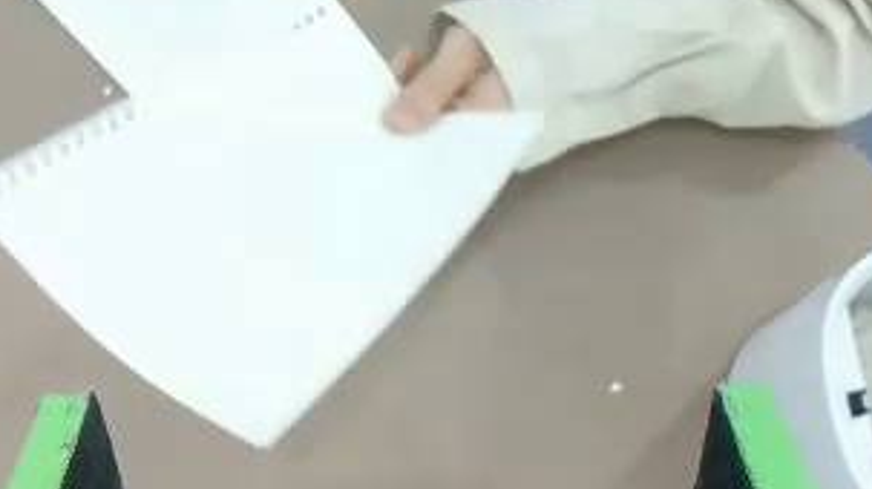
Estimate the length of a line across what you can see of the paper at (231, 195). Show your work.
Physical span ≈ 22.0 cm
Opposite edges: (97, 338), (369, 49)
Span in pixels = √((369 - 97)² + (338 - 49)²) = 397 px
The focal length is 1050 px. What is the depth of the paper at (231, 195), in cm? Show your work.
Distance = focal length × physical span / span in pixels = 1050 × 22.0 / 397 = 58.2 cm
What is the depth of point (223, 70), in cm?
57.8
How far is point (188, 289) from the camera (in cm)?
53.1
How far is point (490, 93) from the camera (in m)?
0.546
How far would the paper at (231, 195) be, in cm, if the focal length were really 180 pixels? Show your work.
Distance = focal length × physical span / span in pixels = 180 × 22.0 / 397 = 10.0 cm
